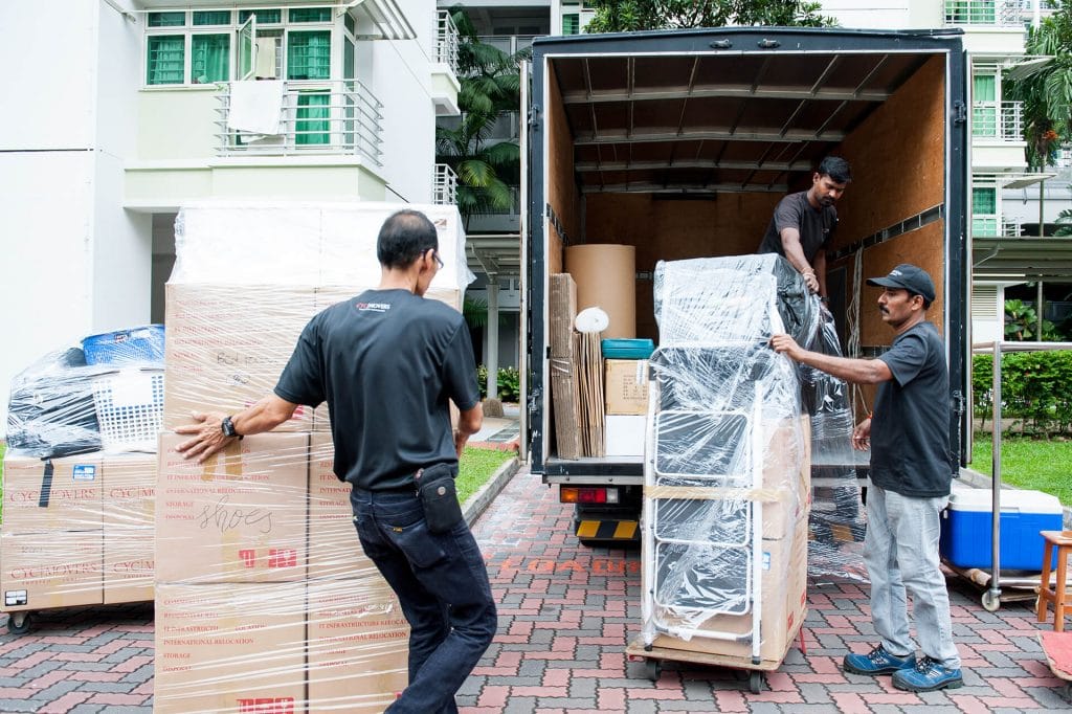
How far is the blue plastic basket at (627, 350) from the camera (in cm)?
543.0
